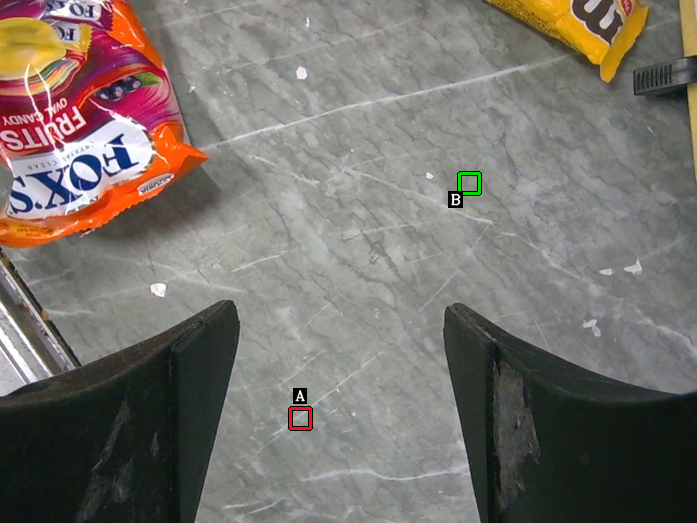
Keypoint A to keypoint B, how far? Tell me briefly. It's about 178 mm.
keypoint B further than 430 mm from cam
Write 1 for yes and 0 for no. 0
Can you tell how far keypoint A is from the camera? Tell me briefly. Estimated at 268 mm.
